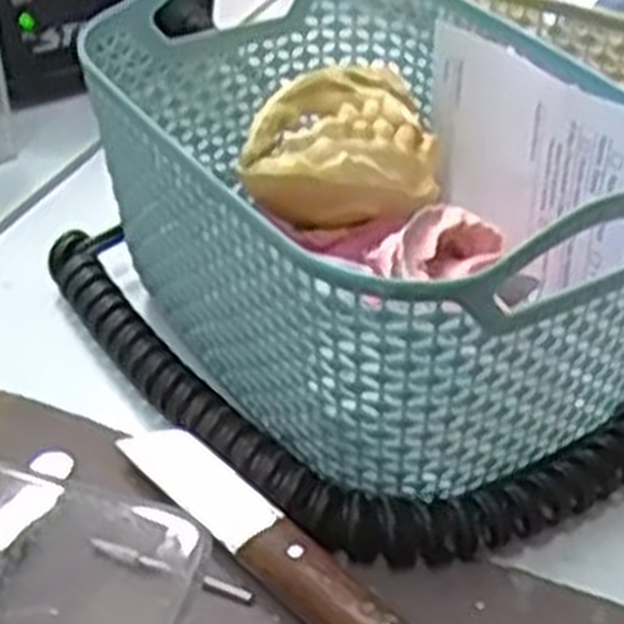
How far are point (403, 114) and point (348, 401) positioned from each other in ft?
0.404

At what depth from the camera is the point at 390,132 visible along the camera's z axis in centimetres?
35.7

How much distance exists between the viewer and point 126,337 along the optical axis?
346mm

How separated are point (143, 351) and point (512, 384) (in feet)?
0.375

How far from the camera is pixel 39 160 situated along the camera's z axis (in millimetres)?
444

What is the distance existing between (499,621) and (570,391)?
0.062 m

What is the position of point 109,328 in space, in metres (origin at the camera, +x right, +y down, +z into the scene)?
(-0.059, 0.005, 0.352)

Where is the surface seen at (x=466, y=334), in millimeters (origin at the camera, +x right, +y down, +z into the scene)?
(34, 5, 257)

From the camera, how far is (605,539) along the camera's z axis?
29.9cm

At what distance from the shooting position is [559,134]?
1.094 feet

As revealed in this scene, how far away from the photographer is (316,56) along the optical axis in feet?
1.294

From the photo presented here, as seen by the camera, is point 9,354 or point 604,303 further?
point 9,354

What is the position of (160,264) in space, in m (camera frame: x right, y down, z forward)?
(-0.045, -0.014, 0.359)

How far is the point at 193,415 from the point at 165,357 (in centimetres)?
2.5

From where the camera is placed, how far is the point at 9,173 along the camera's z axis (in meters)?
0.441

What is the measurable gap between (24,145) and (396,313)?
24.4 centimetres

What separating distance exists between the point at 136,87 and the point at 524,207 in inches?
4.86

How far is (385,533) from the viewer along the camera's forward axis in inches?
11.09

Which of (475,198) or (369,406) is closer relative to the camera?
(369,406)

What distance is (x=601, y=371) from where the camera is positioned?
299 mm
